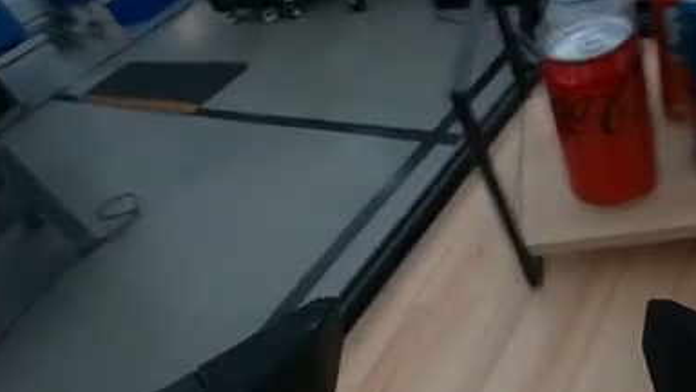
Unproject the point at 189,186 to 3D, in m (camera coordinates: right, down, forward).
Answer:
(-0.711, -0.042, 2.852)

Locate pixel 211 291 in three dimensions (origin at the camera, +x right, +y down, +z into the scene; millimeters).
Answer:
(-471, 337, 2153)

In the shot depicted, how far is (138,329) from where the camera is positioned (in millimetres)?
2152

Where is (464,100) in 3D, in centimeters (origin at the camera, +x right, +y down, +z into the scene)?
(6.9, -5.6, 34.1)

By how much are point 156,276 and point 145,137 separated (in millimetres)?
1360

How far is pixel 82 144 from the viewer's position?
150.46 inches

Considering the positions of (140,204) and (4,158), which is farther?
(140,204)

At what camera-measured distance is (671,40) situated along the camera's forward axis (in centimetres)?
39.6

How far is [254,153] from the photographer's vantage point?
2.841 metres

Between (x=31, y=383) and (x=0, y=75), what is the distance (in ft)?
12.575

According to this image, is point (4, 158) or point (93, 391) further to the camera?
point (4, 158)

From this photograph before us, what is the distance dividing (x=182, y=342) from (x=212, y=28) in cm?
315.8

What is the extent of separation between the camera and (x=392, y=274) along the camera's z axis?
517mm

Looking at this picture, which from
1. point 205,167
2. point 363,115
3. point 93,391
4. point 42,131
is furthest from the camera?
point 42,131

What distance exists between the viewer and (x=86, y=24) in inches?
212.84

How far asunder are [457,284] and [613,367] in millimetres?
149

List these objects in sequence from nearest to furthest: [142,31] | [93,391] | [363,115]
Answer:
[93,391] → [363,115] → [142,31]

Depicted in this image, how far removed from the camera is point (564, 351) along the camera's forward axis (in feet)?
1.260

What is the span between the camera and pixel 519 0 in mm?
2853

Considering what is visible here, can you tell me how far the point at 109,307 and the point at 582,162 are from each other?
224.4cm

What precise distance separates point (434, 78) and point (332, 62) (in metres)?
0.772

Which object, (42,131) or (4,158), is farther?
(42,131)

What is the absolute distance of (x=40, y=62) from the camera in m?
5.367
